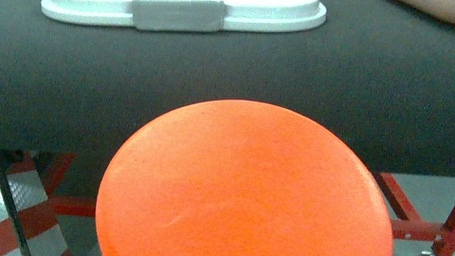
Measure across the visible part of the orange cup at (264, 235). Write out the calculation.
Actual span ~ 4.6 cm
Opposite edges: (97, 235), (391, 235)
Apparent span = 391 - 97 = 294 px
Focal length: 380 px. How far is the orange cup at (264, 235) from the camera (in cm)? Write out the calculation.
Depth = focal length * actual span / apparent span = 380 * 4.6 / 294 = 5.9 cm
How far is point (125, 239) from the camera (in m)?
0.059
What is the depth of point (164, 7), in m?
0.255
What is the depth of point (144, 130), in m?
0.069
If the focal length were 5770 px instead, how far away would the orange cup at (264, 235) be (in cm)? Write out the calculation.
Depth = focal length * actual span / apparent span = 5770 * 4.6 / 294 = 90.3 cm
